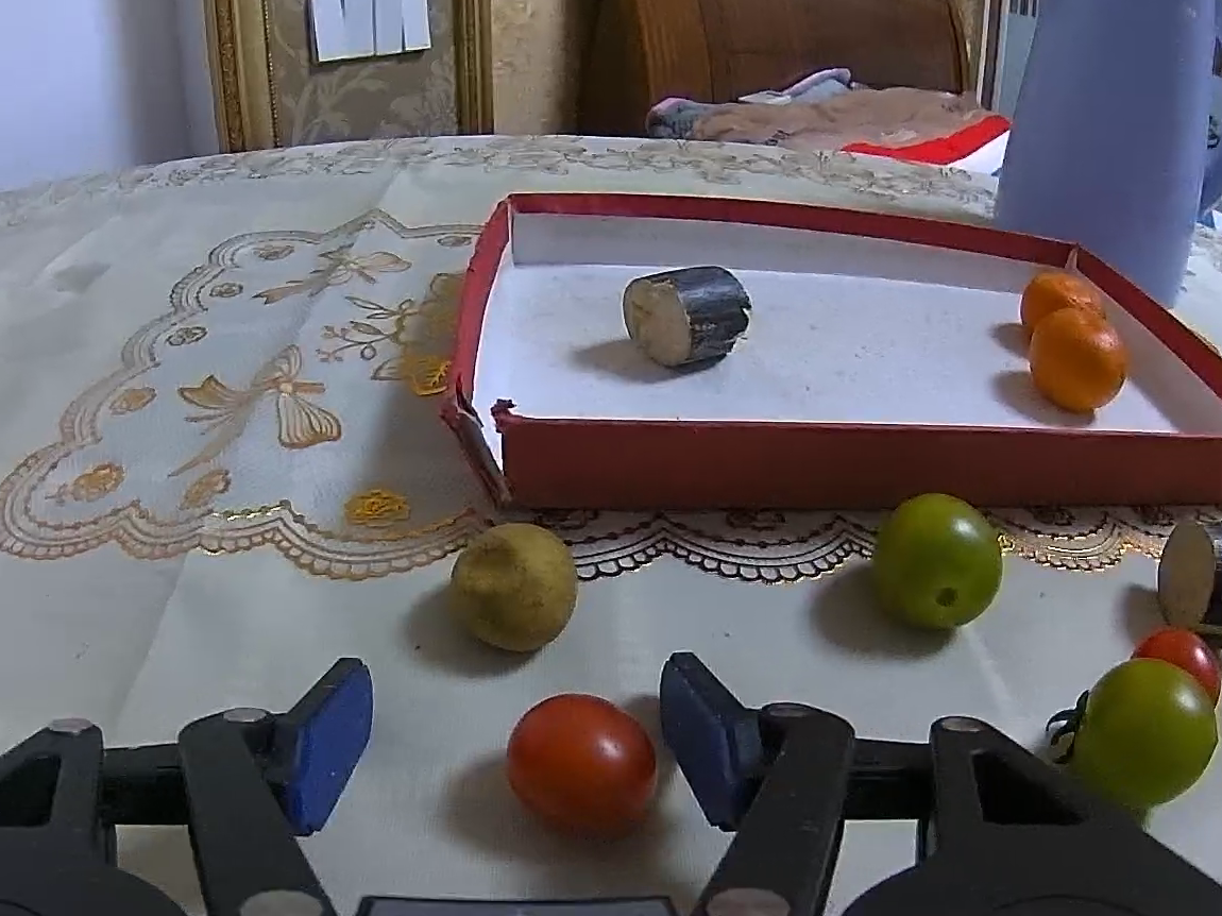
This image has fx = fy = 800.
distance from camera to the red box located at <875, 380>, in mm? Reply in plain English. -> Along the camera's viewing axis, the red box located at <875, 380> is 284 millimetres out.
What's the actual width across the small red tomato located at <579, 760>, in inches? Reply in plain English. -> Edge to edge, the small red tomato located at <579, 760> spans 1.1 inches.
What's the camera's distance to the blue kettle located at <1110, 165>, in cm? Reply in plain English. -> The z-distance from the camera to the blue kettle located at <1110, 165> is 35.8 centimetres.
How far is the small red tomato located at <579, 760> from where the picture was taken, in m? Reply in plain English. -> The range from the camera to the small red tomato located at <579, 760> is 0.136 metres.
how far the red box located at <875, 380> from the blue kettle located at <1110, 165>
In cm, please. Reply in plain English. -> distance from the red box located at <875, 380> to the blue kettle located at <1110, 165> is roughly 28.5 centimetres
